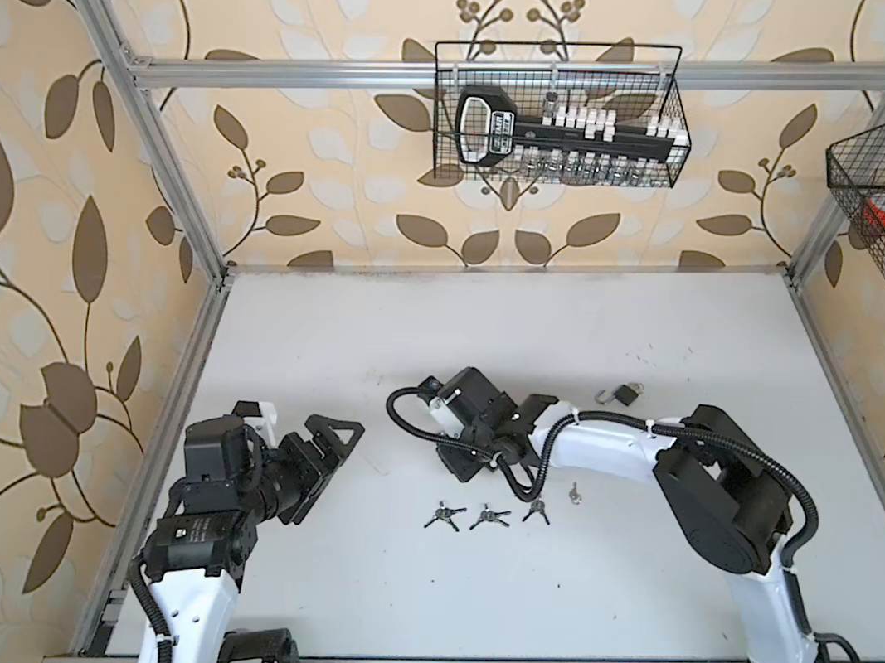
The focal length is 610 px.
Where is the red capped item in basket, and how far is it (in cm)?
(882, 208), 89.1 cm
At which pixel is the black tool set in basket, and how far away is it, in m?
(491, 129), 0.858 m
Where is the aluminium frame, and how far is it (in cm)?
(144, 79), 93.7 cm
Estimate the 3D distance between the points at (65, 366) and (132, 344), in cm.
16.4
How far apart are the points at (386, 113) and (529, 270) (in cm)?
43.6
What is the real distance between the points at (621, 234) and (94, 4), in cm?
92.5
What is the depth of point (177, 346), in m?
1.165
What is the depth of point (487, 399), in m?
0.761
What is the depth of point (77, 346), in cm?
85.8
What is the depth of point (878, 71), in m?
0.925
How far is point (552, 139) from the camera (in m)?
0.857
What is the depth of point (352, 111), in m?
1.001
